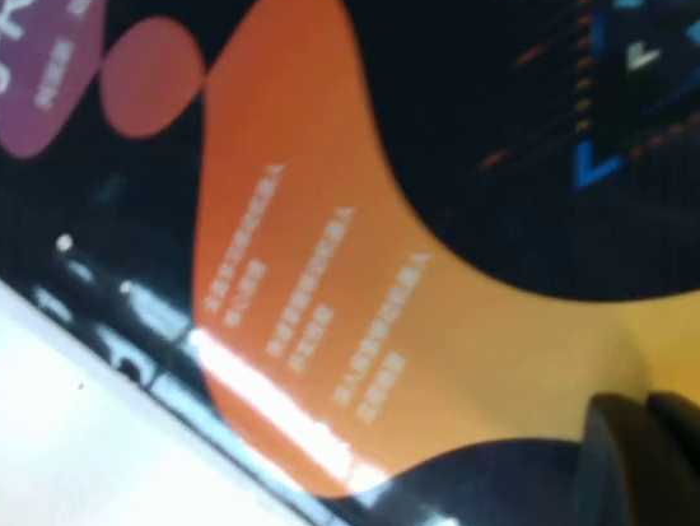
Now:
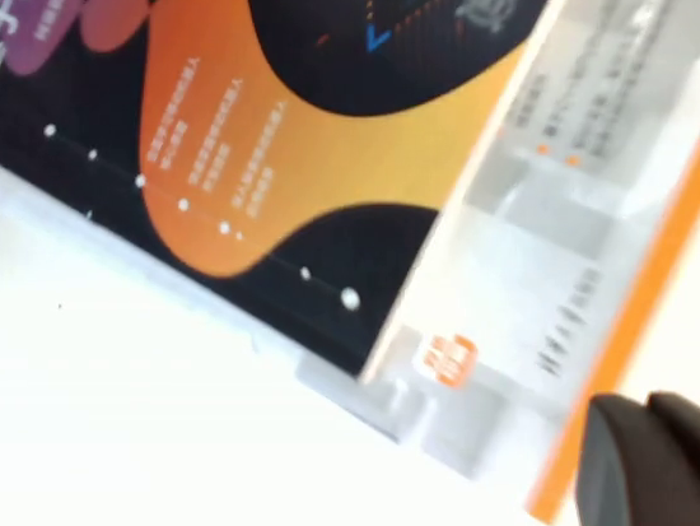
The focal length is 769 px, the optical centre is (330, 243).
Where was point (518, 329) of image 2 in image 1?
out of view
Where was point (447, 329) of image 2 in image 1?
out of view
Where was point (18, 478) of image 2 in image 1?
out of view
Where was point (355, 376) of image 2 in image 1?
out of view
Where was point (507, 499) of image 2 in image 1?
out of view
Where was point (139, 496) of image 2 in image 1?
out of view
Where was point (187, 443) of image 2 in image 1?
out of view
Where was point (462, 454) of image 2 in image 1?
out of view
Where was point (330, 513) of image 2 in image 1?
out of view
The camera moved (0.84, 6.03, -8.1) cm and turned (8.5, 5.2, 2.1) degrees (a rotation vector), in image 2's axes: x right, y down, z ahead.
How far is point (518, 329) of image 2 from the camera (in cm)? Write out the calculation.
In image 1: out of view, so can't triangulate
Estimated depth: about 22.2 cm
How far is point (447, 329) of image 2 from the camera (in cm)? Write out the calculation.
In image 1: out of view, so can't triangulate
Estimated depth: about 22.8 cm
